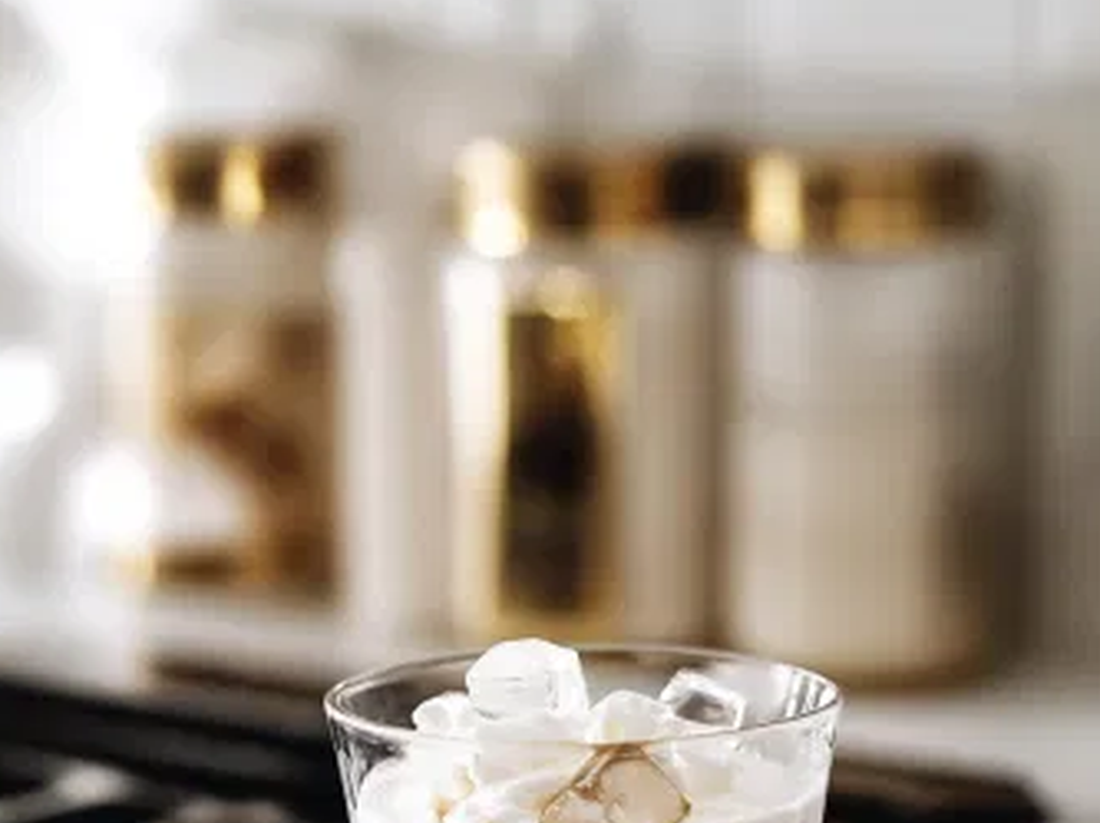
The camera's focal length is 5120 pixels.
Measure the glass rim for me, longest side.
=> approximately 9.2cm
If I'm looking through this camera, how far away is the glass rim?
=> approximately 97.5cm
